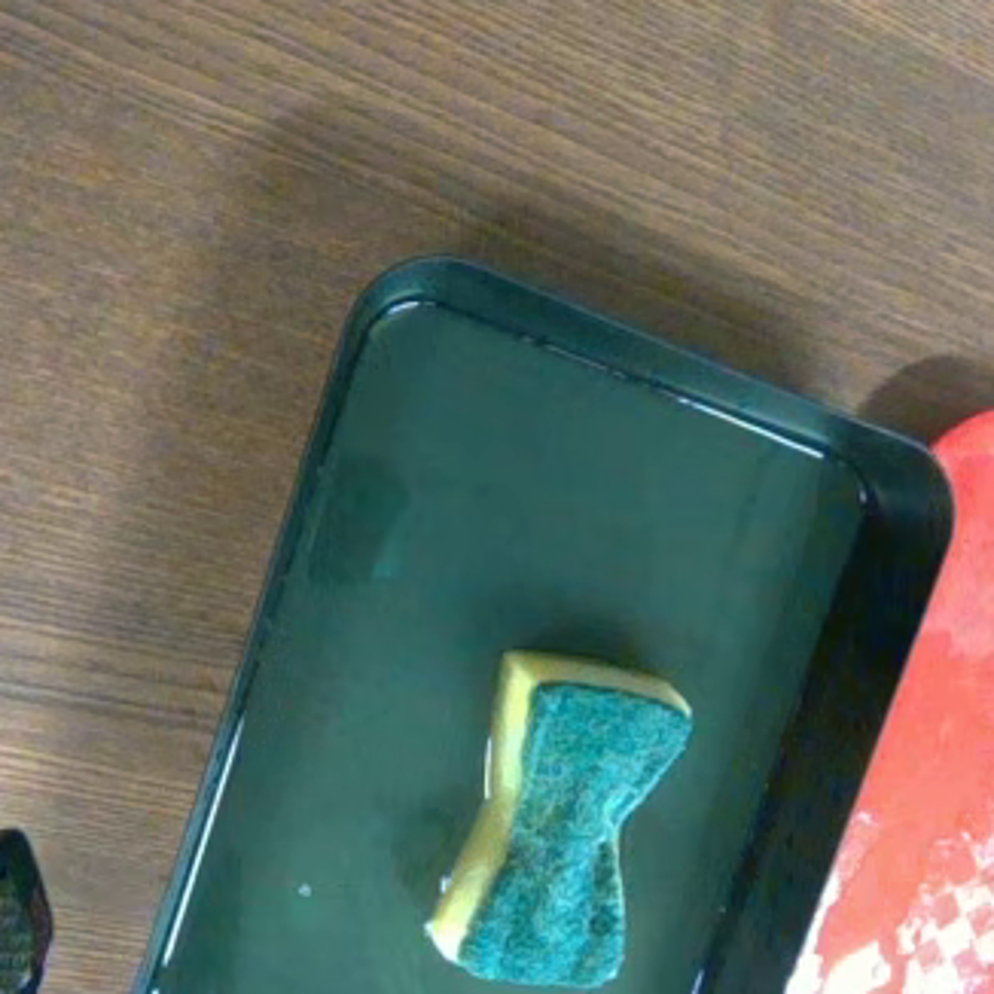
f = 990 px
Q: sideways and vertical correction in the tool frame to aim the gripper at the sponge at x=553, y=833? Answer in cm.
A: right by 0.5 cm / down by 13.4 cm
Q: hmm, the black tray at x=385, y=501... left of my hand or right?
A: left
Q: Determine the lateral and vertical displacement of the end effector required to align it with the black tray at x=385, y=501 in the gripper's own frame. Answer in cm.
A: left by 4.4 cm / down by 4.8 cm
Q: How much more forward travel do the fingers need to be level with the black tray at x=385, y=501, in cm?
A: 19.2 cm
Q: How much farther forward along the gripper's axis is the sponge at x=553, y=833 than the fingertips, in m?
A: 0.148 m
